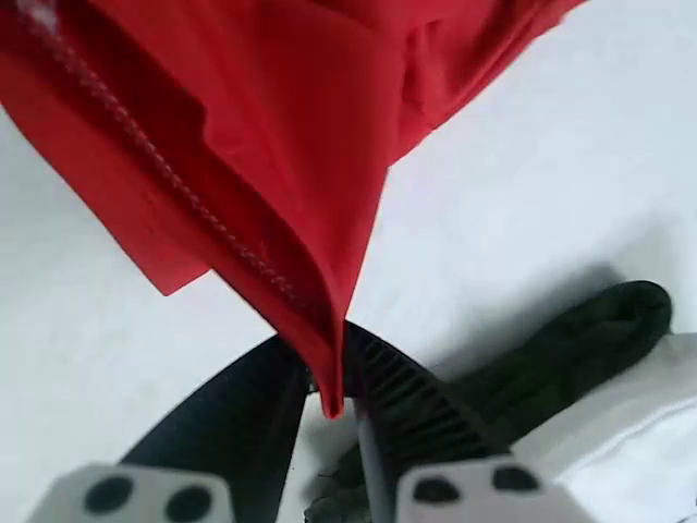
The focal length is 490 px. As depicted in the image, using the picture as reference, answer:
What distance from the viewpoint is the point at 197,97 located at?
5.56 inches

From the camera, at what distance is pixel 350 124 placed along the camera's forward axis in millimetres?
154

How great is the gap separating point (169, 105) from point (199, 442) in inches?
3.90

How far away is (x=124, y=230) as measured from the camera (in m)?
0.157

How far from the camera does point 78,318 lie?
0.167 metres

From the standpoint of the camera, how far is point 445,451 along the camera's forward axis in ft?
0.277

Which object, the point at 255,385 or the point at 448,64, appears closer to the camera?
the point at 255,385

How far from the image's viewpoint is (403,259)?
0.613 feet

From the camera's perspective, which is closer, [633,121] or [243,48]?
[243,48]

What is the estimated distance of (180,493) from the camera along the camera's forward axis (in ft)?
0.233

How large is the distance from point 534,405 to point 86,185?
0.175m

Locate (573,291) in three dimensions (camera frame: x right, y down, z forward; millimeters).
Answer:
(91, 13, 209)

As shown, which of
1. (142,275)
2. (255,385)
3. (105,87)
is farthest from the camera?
(142,275)

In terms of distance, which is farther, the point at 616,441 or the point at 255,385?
the point at 616,441

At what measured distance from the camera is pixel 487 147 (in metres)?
0.180

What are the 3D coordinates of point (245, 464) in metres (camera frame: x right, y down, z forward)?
(-0.019, 0.034, 0.082)

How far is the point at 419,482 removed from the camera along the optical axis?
7.5 cm

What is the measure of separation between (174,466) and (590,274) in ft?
0.603

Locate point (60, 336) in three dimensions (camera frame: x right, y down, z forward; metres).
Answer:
(-0.102, 0.025, 0.168)

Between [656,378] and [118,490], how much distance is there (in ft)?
0.600

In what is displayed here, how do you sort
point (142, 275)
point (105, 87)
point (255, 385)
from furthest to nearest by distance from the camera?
point (142, 275) → point (105, 87) → point (255, 385)

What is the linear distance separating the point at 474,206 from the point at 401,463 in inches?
4.86

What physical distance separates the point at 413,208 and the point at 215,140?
74mm
